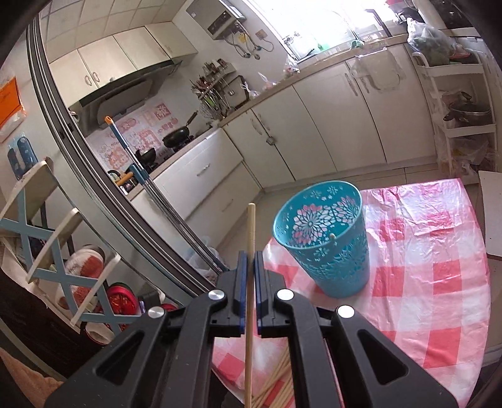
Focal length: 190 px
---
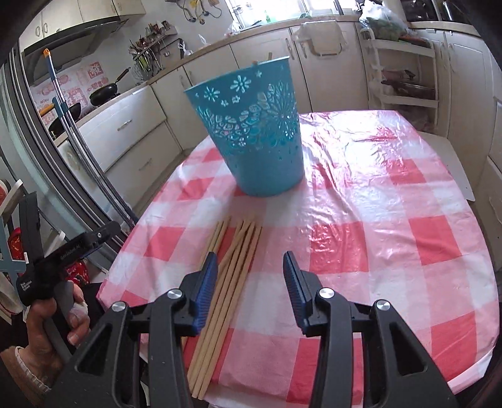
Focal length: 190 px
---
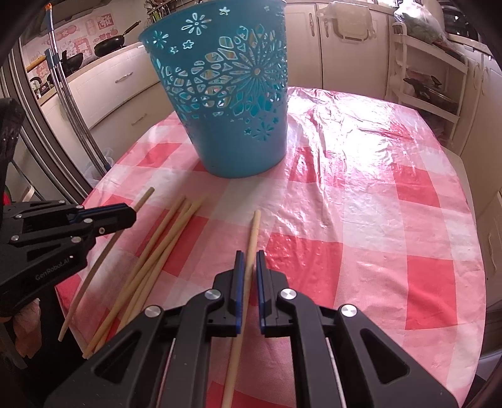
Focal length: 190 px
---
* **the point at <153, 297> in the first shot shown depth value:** 262 millimetres
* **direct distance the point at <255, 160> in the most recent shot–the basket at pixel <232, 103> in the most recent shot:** 62 millimetres
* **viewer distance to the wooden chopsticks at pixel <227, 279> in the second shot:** 176 millimetres
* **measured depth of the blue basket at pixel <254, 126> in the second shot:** 176 millimetres
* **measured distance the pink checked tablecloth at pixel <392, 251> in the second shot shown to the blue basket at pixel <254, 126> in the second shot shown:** 178 millimetres
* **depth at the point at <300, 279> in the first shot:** 360 millimetres
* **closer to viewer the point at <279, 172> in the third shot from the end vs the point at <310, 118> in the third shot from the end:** the point at <310, 118> in the third shot from the end
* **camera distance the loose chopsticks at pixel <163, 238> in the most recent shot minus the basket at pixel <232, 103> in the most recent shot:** 32 millimetres
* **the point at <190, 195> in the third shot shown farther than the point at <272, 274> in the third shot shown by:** 89 millimetres
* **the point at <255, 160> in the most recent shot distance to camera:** 175 millimetres
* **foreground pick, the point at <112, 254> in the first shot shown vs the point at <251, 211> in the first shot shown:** the point at <251, 211> in the first shot shown
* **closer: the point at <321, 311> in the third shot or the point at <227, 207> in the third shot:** the point at <321, 311> in the third shot
